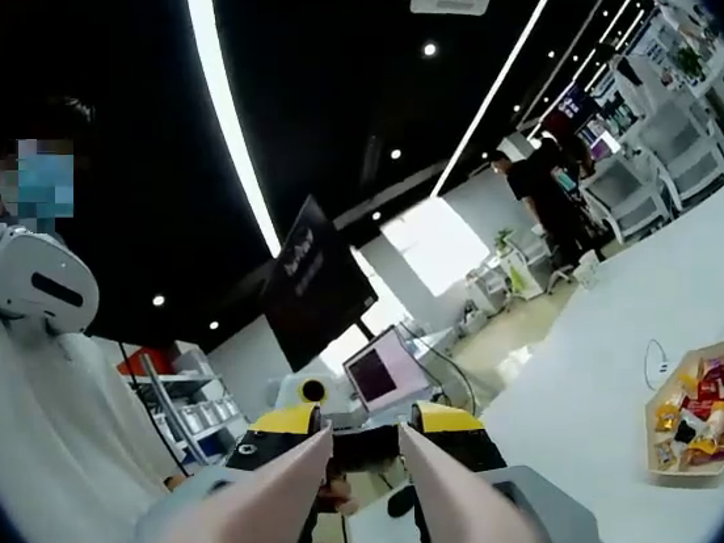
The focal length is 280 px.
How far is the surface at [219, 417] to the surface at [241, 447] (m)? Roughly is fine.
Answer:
It's about 2.87 meters.
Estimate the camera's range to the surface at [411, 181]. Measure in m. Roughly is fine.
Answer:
Roughly 4.54 meters from the viewpoint.
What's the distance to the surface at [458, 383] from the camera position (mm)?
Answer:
Roughly 2289 millimeters.
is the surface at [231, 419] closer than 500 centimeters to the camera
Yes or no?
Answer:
Yes.
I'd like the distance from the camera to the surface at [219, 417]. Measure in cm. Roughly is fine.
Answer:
I'd say 219 centimeters.
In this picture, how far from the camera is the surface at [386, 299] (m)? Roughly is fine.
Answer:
5.05 meters or so.
